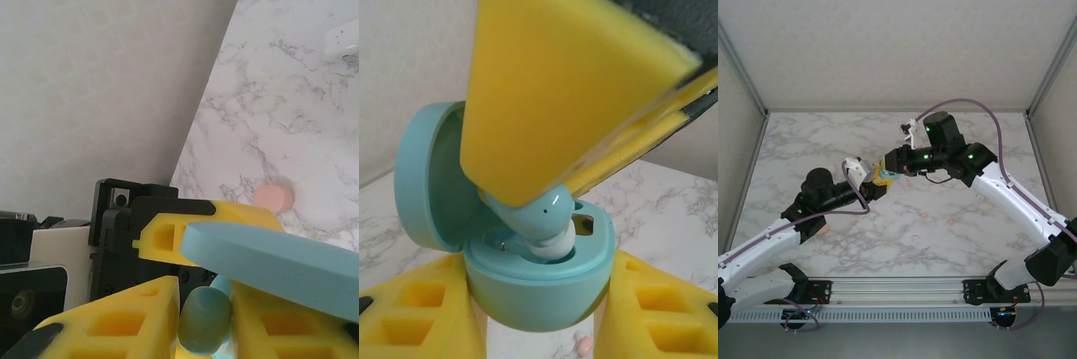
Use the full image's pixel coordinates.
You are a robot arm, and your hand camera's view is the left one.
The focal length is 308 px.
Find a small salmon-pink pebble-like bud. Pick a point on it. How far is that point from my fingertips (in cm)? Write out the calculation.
Where the fingertips would meet: pixel (207, 287), depth ≈ 9.4 cm
Small salmon-pink pebble-like bud: pixel (273, 197), depth ≈ 43.5 cm
Ahead = object depth − fingertip depth = 43.5 − 9.4 = 34.1 cm
Right of the fingertips ≈ 9.8 cm
Down from the fingertips ≈ 0.3 cm
Distance = √(ahead² + right² + down²) = √(34.1² + 9.8² + 0.3²) = 35.5 cm
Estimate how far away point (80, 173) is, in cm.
65.3
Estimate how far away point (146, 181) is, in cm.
75.0
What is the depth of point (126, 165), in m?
0.70
